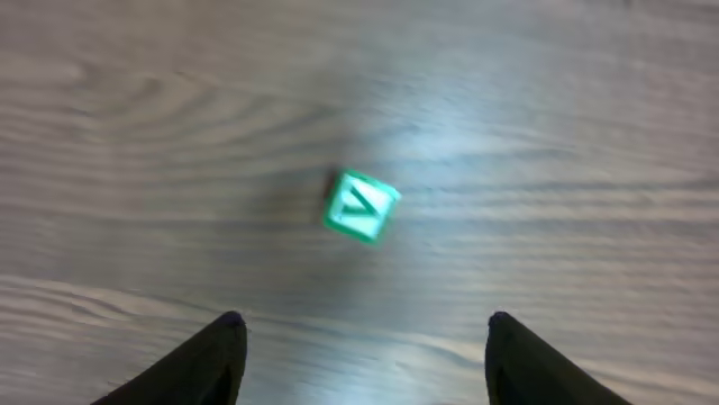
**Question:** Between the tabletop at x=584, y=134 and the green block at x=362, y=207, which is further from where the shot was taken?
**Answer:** The tabletop.

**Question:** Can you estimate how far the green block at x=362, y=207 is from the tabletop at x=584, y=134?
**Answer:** 5.4 inches.

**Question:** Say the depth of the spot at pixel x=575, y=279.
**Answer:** 8.4 inches.

